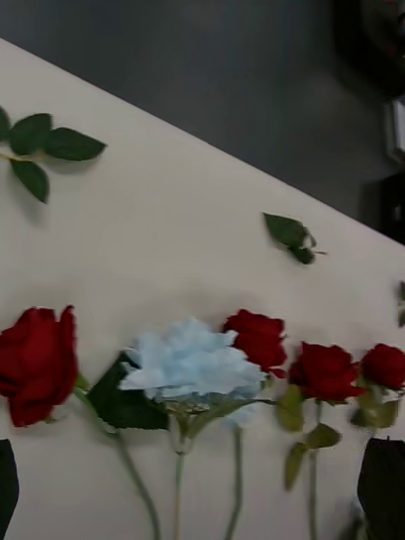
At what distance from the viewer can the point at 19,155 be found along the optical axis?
365 millimetres

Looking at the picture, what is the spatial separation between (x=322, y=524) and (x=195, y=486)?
0.730 feet

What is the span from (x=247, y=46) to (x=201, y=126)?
608 mm

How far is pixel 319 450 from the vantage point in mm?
547

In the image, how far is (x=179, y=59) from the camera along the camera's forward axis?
5.214 feet

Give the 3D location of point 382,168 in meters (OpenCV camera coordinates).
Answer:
(1.151, -0.648, 2.488)

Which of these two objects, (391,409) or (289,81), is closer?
(391,409)

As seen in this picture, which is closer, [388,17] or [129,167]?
[129,167]

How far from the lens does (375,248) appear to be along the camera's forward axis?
743 millimetres

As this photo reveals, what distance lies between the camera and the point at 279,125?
1912mm

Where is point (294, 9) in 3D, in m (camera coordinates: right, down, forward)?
(0.531, -1.504, 2.191)

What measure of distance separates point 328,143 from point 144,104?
116.1 centimetres

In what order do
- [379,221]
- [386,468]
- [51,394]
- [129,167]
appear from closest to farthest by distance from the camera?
1. [386,468]
2. [51,394]
3. [129,167]
4. [379,221]

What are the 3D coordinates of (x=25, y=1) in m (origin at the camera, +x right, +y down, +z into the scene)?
(-0.584, -0.887, 1.223)

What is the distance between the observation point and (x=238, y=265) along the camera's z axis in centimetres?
51.8

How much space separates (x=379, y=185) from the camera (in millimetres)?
2420

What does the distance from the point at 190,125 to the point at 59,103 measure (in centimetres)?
123.7

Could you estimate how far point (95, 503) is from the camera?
0.35 m

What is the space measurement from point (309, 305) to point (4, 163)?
44.8 centimetres

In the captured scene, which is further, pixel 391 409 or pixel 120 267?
pixel 391 409

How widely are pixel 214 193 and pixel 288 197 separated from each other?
153 millimetres

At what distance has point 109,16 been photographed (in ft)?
4.64

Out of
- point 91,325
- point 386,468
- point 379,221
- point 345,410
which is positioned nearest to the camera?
point 386,468
